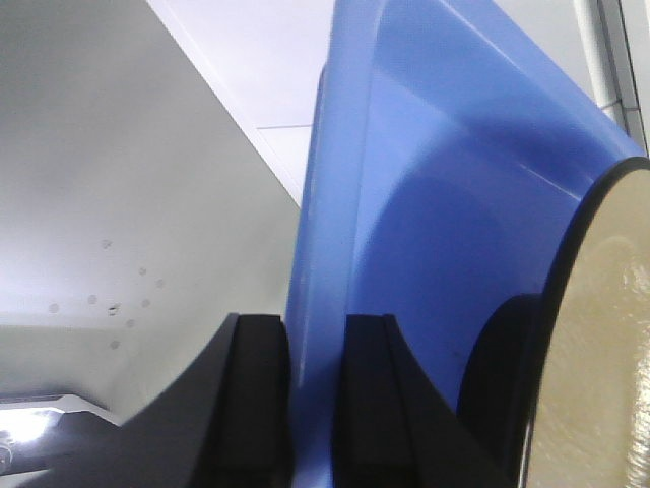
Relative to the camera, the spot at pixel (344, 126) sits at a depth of 12.3 centimeters.
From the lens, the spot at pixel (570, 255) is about 14.3 centimeters away.
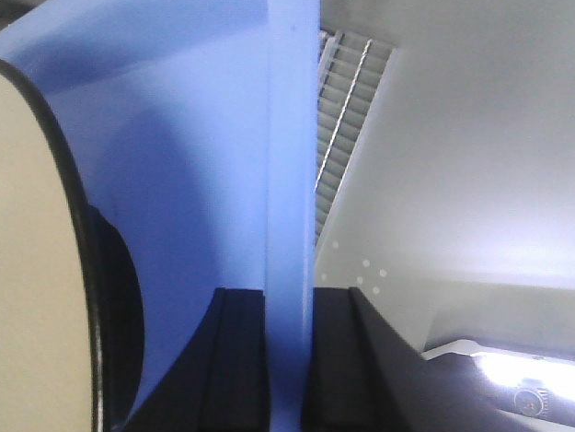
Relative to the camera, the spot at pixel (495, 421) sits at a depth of 6.4 centimeters.
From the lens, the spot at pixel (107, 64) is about 20.7 centimeters away.
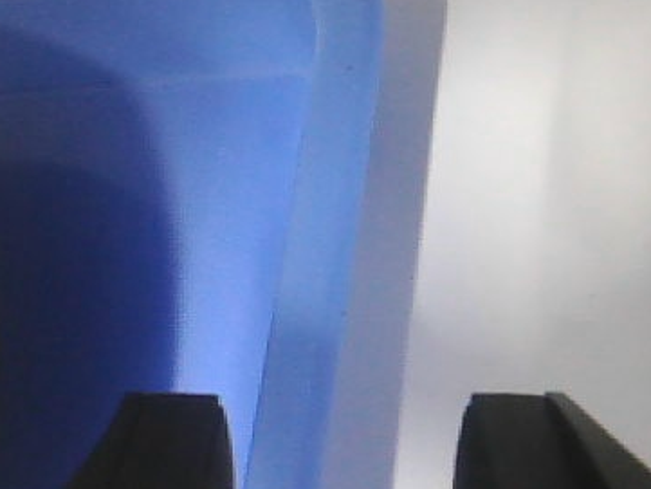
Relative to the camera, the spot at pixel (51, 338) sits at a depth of 20.9 centimeters.
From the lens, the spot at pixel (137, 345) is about 19.9 centimeters away.
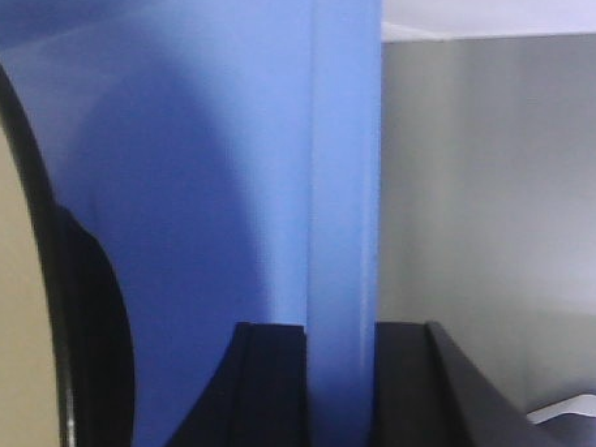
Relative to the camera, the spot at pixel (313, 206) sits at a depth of 10.1 centimeters.
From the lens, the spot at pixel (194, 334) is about 20.5 centimeters away.
